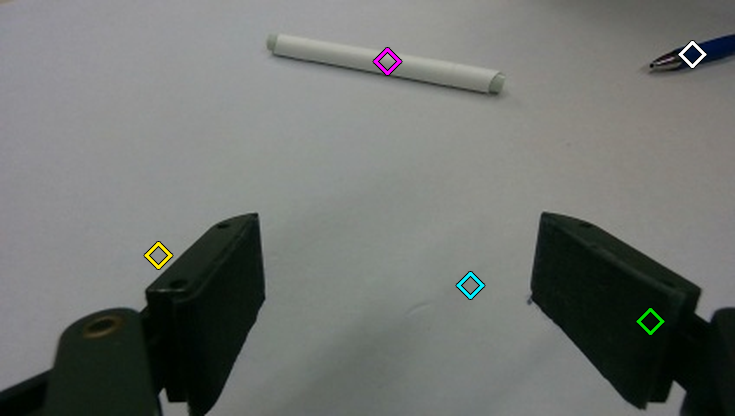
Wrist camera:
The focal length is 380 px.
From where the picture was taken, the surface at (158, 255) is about 6.3 inches away.
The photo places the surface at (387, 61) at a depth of 8.8 inches.
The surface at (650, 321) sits 2.5 inches from the camera.
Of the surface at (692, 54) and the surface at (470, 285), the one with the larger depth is the surface at (692, 54).
